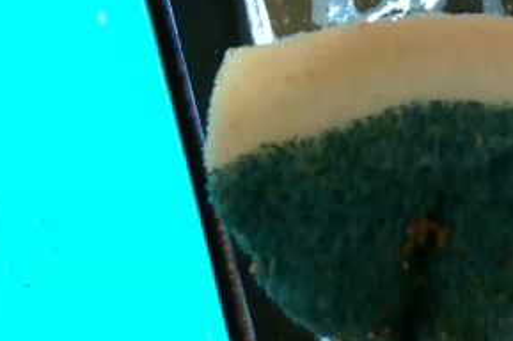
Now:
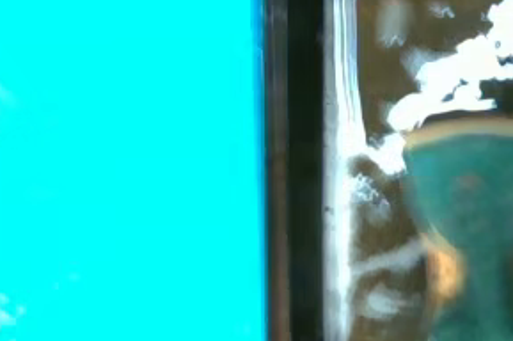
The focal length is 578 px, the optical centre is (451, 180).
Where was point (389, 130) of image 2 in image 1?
[319, 18]
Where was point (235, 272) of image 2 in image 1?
[177, 228]
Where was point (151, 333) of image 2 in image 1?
[97, 321]
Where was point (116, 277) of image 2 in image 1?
[39, 266]
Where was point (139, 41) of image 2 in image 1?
out of view
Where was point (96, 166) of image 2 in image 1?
out of view
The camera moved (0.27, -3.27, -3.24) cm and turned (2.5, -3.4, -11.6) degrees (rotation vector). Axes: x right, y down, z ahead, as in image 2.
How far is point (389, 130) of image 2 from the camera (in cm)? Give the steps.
In image 1: (319, 18)
Lens distortion: small
Corrected for the turn = (319, 18) rotated by (-2.5, 3.4, 11.6) degrees = (388, 27)
Shift in y = 27 - 130 = -103 px
Pixels from centre = 27 - 180 = -153 px
Depth = (focal length * move down - pixels from centre * move ahead) / shift = (578 * (-3.27) - (-153) * (-3.24)) / (-103) = (-1890.06 - 495.72) / (-103) = -2385.78 / (-103) = 23.2 cm
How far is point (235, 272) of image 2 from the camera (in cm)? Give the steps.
In image 1: (177, 228)
Lens distortion: small
Corrected for the turn = (177, 228) rotated by (-2.5, 3.4, 11.6) degrees = (211, 200)
Shift in y = 200 - 272 = -72 px
Pixels from centre = 200 - 180 = 20 px
Depth = (focal length * move down - pixels from centre * move ahead) / shift = (578 * (-3.27) - 20 * (-3.24)) / (-72) = (-1890.06 - (-64.8)) / (-72) = -1825.26 / (-72) = 25.4 cm
